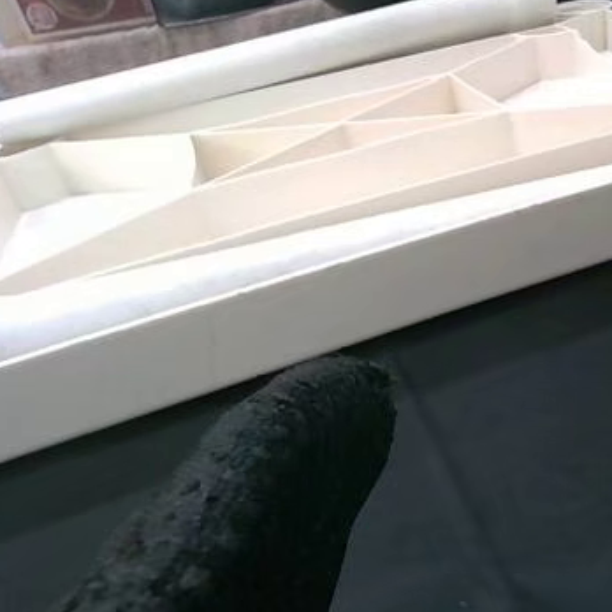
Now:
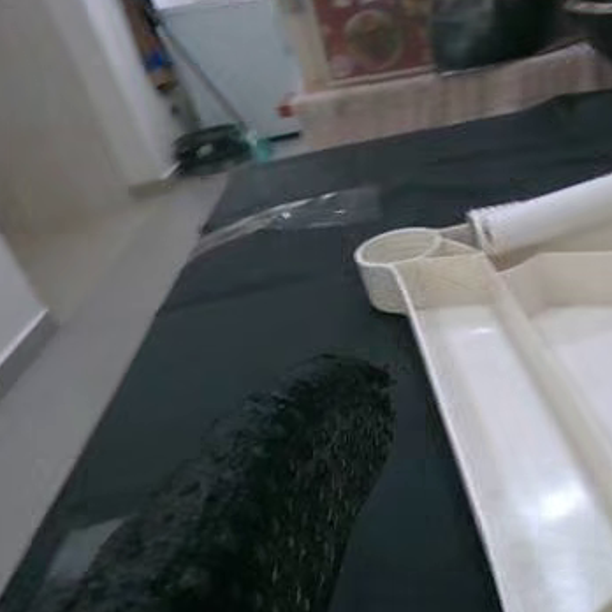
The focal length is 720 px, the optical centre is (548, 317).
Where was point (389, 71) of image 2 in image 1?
[102, 22]
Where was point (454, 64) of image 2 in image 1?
[177, 14]
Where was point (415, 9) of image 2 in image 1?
out of view
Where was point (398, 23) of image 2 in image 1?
out of view
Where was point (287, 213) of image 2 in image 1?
out of view
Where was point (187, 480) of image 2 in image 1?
on the gripper
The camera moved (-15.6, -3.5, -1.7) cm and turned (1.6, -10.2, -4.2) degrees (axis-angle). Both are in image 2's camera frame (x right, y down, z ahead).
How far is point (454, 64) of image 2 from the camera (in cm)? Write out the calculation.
Same point in image 1: (177, 14)
Lens distortion: small
Corrected for the turn = (177, 14) rotated by (-1.6, 10.2, 4.2) degrees = (350, 37)
Disparity in x = 350 − 454 = -104 px
Pixels from centre = 350 − 548 = -198 px
Depth = (focal length × move right − pixels from centre × move ahead) / disparity = (720 × (-15.6) − (-198) × (-1.7)) / (-104) = (-11232 − 336.6) / (-104) = -11568.6 / (-104) = 111.2 cm
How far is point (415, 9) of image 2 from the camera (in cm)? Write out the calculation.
Same point in image 1: out of view, so can't triangulate
Depth by eye ≈ 106.6 cm
